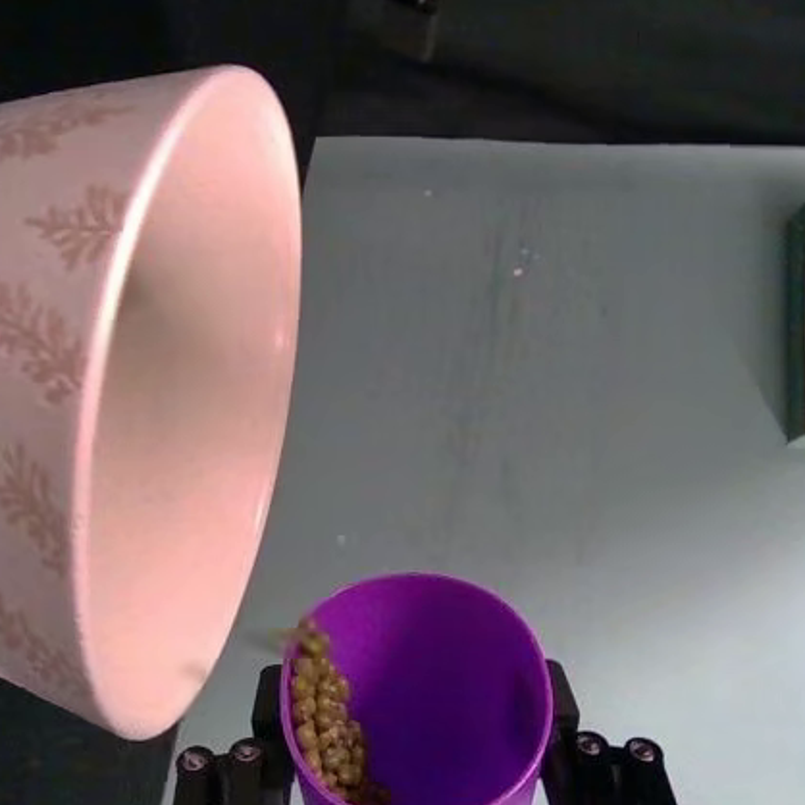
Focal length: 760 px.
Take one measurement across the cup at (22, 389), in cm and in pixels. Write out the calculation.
Real size ≈ 9.4 cm
Edges: (22, 101), (22, 684)
Size in the image = 684 - 101 = 583 px
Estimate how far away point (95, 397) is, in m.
0.094
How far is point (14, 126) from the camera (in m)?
0.117
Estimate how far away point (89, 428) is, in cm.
9.5
